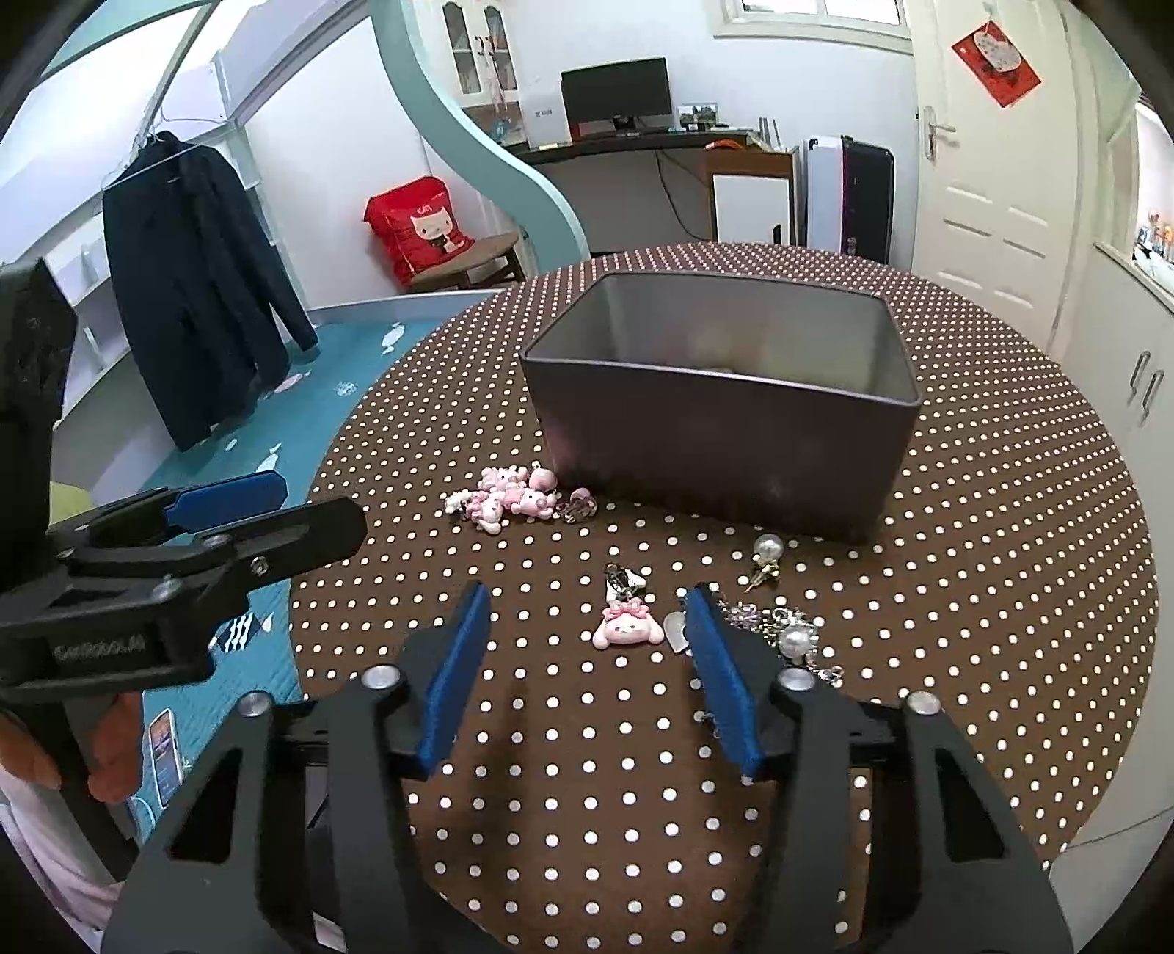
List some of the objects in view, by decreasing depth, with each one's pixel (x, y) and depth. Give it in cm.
1. wooden stool: [453, 272], 154.2 cm
2. red pillow: [414, 221], 152.0 cm
3. pearl charm: [769, 547], 15.7 cm
4. pink keychain charm: [629, 621], 14.9 cm
5. dark gray plastic bin: [781, 405], 13.3 cm
6. silver beaded bracelet: [796, 638], 13.0 cm
7. pearl charm: [797, 640], 13.0 cm

